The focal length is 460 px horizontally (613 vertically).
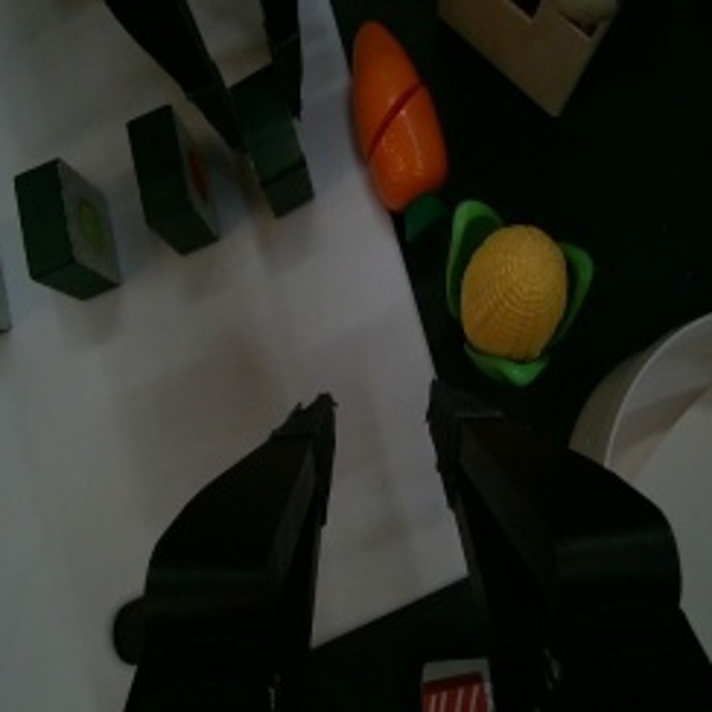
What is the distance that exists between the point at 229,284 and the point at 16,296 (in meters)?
0.123

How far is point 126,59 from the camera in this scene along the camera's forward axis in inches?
10.68

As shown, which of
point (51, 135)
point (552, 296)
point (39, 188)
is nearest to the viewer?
point (552, 296)

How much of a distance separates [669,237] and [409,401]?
15.8 centimetres

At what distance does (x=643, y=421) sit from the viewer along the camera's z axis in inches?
9.13

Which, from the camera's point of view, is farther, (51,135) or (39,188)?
(51,135)

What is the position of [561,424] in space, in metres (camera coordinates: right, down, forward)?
(0.108, 0.027, 0.239)

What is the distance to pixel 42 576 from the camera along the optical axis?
24.3 cm

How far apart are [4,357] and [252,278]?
14.4cm

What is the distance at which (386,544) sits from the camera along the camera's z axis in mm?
237

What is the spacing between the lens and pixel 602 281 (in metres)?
0.246

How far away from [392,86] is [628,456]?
18.4 centimetres

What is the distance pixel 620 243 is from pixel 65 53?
333mm

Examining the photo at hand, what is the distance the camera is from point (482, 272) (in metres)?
0.190

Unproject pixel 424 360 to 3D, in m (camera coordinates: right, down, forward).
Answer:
(0.037, 0.002, 0.245)

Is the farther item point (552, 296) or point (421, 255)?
point (421, 255)

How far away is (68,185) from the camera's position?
225mm

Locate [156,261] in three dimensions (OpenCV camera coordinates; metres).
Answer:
(-0.112, -0.040, 0.257)

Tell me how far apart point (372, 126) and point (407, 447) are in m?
0.125

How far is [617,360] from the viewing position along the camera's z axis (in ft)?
0.795

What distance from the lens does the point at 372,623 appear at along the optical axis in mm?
235

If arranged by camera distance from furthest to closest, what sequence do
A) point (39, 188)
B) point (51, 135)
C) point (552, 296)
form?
point (51, 135)
point (39, 188)
point (552, 296)

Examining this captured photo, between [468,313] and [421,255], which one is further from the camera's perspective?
[421,255]
